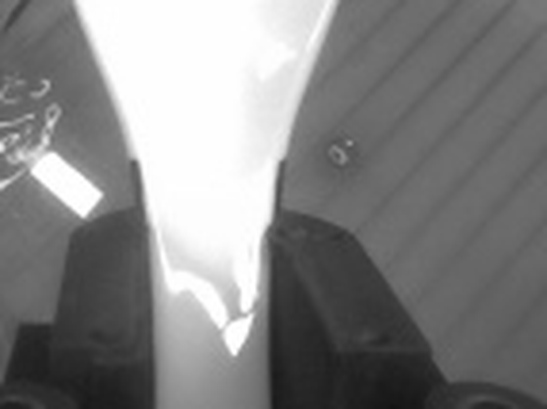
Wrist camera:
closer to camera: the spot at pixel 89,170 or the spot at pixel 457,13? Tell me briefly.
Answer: Looks like the spot at pixel 89,170.
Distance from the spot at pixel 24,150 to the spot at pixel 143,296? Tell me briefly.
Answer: About 120 millimetres, straight-line.
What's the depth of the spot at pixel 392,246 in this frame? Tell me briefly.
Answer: Maybe 202 millimetres.
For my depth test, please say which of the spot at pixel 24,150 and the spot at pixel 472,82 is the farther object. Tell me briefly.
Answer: The spot at pixel 472,82.
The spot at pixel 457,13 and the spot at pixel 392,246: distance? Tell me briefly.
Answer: Around 66 millimetres, point to point.
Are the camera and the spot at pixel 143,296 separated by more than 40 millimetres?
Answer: yes
